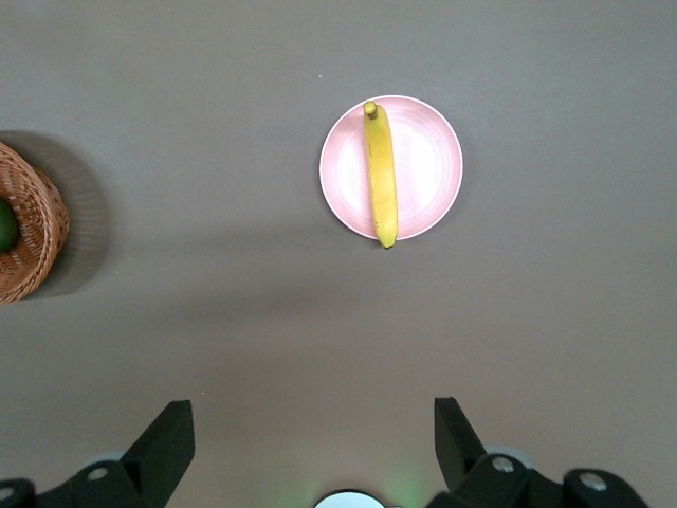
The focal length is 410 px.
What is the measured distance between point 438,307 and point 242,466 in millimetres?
433

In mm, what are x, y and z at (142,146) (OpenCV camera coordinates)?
(-289, -158, 590)

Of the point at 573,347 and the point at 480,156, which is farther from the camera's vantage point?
the point at 573,347

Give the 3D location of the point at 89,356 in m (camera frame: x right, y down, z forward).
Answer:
(-0.414, 0.165, 0.667)

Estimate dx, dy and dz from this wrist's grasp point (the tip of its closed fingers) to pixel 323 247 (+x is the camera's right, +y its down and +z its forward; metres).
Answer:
(-0.016, -0.073, 0.451)

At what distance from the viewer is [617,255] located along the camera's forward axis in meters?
0.603

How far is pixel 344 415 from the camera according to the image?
0.675 meters

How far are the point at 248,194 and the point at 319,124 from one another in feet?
0.476

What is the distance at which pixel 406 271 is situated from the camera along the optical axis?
0.619 m

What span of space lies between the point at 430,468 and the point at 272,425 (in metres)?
0.277

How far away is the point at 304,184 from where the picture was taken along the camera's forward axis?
0.596 meters

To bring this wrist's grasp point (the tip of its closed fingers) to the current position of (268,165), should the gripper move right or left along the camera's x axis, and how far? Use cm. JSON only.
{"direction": "left", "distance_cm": 9.5}

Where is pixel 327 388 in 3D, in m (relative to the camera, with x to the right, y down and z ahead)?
(-0.022, 0.217, 0.665)

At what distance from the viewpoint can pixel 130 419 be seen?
0.691 meters

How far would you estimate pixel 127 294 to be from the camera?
2.105 ft

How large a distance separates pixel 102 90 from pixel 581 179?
2.275 ft

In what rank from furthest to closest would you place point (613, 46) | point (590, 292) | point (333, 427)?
1. point (333, 427)
2. point (590, 292)
3. point (613, 46)

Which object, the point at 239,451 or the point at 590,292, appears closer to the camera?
the point at 590,292

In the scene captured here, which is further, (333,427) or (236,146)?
(333,427)

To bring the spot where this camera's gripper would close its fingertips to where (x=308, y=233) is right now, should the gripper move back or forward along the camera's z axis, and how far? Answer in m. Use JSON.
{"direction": "forward", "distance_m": 0.448}

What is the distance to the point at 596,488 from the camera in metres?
0.091

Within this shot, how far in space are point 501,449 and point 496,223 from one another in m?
0.381

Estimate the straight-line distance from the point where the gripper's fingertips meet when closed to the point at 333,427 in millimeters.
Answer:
563

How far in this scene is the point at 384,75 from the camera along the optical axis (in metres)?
0.560

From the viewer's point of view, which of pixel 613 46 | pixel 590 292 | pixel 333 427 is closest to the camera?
pixel 613 46

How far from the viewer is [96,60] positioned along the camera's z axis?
0.565 metres

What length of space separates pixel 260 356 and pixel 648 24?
718 millimetres
